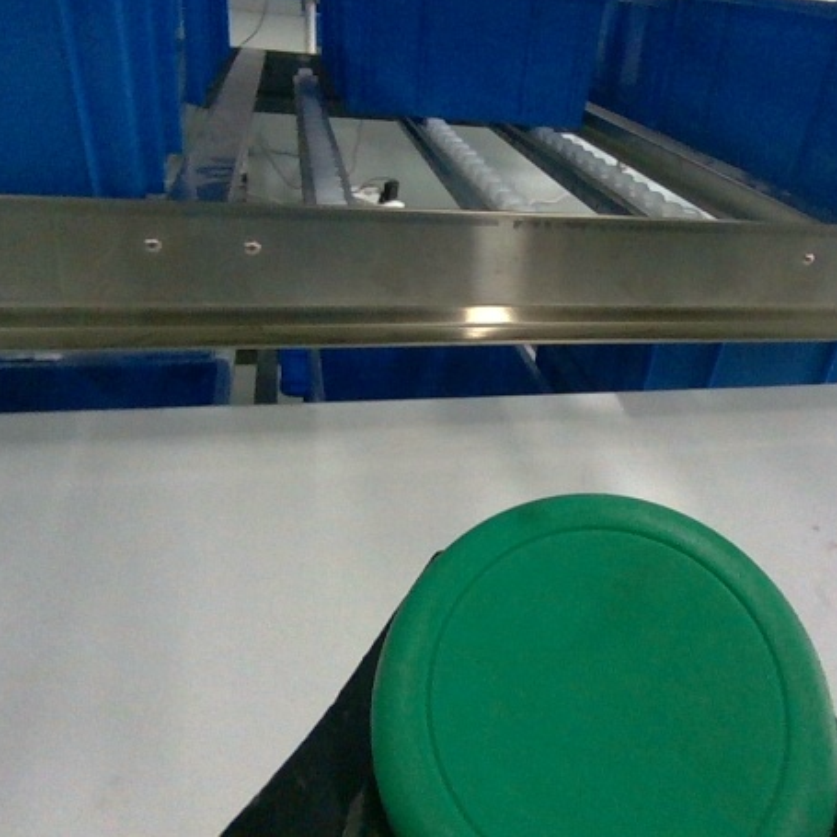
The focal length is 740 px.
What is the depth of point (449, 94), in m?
0.90
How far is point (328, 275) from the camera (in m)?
0.47
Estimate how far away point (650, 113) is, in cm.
94.3
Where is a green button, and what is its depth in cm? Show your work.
Location: (602, 661)
Opposite edges: (378, 665), (821, 665)
Apparent size = 821 - 378 = 443 px
Real size ~ 4.1 cm
Distance = focal length * real size / apparent size = 740 * 4.1 / 443 = 6.8 cm
